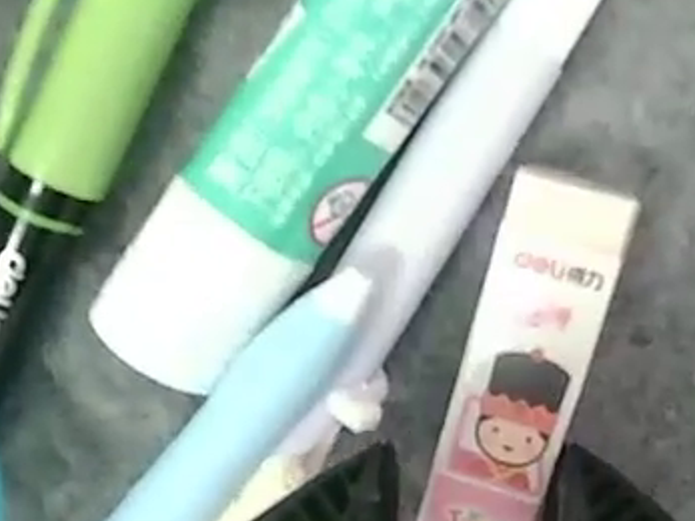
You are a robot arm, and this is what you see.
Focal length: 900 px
Work out how far the glue stick at <361, 115> is from the camera's viewpoint. (Unit: inches) Roughly is fine. 4 inches
Let me check the distance from the glue stick at <361, 115> to the surface at <63, 439>. (Unit: inches) Roughly is fine. 3 inches
Give me the direct distance from the small pink eraser box at <537, 335> to the surface at <27, 261>. (Unit: inches) Roughly is fine. 3 inches
what is distance of the small pink eraser box at <537, 335> to the camera
(Unit: inches) Roughly is fine. 5 inches
Pick the farther one: the surface at <279, 287> or the surface at <63, 439>. the surface at <63, 439>
So how far away from us is the surface at <27, 261> in this picture? (Unit: inches) Roughly is fine. 5 inches
distance from camera to the surface at <157, 169>? (Unit: inches) Roughly is fine. 5 inches
the depth at the surface at <367, 127>? (Unit: inches) Roughly is fine. 4 inches
